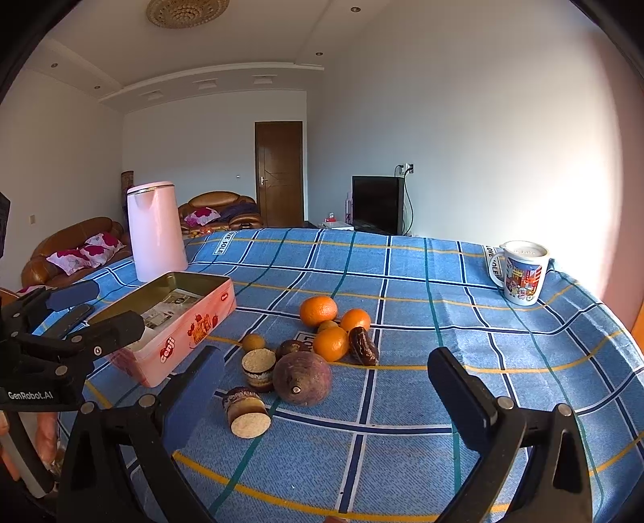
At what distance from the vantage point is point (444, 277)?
432 mm

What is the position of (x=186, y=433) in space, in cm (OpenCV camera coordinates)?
(-4.8, 5.4, 6.3)

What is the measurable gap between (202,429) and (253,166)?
14.934 ft

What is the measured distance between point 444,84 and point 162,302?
1.78 meters

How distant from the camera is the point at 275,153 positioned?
13.355ft

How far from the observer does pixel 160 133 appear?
3.13 m

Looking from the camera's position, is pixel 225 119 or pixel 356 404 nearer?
pixel 356 404

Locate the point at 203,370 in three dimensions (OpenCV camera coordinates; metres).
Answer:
(-0.048, 0.037, 0.085)

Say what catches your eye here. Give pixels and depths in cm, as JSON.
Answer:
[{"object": "oranges", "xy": [318, 311], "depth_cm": 29.3}, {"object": "big dark purple fruit", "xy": [303, 377], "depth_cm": 18.0}, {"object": "table", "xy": [443, 322], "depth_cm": 30.5}, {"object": "fruits", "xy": [322, 346], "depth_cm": 24.6}]

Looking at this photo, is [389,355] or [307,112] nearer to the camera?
[389,355]

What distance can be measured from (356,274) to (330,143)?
125.92 inches

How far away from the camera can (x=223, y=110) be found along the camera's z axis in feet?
11.14

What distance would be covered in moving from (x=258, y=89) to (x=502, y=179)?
14.234ft

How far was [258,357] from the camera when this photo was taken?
0.716 ft

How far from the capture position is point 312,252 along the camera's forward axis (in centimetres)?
51.5

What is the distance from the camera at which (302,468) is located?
0.456 ft

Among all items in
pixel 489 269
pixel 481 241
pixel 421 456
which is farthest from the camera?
pixel 481 241

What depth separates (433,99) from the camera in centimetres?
121.2
